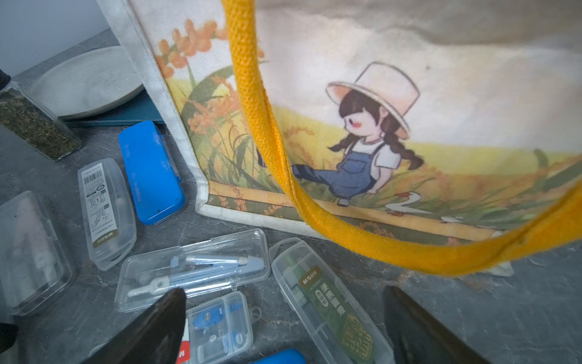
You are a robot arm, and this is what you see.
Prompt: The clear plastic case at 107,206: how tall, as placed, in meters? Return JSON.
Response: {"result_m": 0.020}

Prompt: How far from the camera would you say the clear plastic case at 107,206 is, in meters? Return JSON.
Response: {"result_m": 0.225}

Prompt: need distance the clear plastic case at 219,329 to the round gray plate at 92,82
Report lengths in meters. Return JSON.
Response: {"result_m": 0.455}

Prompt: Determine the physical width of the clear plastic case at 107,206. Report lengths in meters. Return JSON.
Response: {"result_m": 0.052}

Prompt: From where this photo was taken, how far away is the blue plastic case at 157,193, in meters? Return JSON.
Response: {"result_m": 0.233}

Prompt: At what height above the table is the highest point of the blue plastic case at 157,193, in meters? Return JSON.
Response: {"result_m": 0.019}

